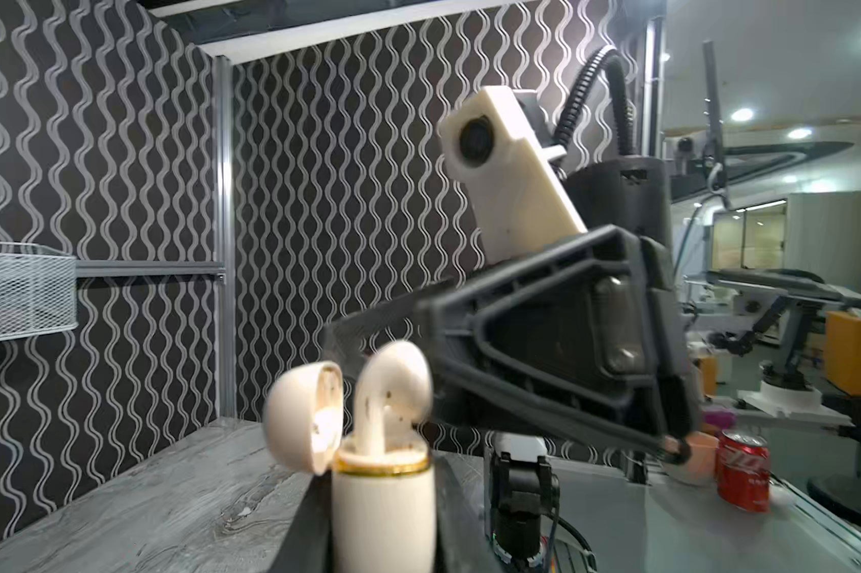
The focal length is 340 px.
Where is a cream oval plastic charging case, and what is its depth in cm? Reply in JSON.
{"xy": [303, 405], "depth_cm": 7.2}
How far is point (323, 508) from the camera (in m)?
0.08
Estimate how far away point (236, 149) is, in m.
0.98
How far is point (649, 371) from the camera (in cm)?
10.7
